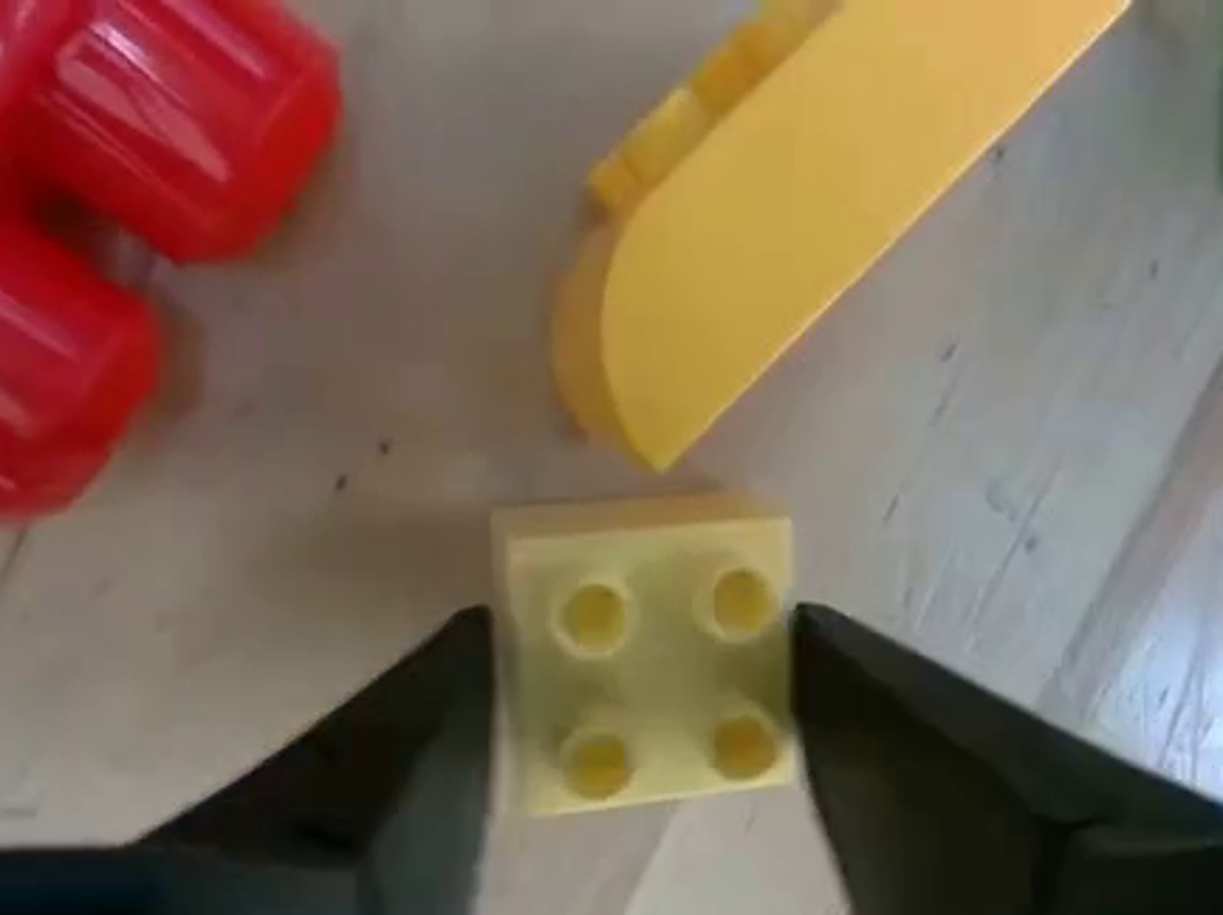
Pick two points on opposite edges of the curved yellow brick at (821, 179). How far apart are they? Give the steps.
Physical span: about 2.3 cm
Edge pixels: (707, 65), (887, 245)
Span in pixels = sqrt((887 - 707)^2 + (245 - 65)^2) = 255 px
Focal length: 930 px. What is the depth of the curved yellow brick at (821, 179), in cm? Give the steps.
Distance = focal length * physical span / span in pixels = 930 * 2.3 / 255 = 8.4 cm
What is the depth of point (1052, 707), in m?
0.134
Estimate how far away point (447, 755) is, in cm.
7.8
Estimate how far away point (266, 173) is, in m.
0.085
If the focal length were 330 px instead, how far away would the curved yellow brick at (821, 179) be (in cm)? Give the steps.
Distance = focal length * physical span / span in pixels = 330 * 2.3 / 255 = 3.0 cm
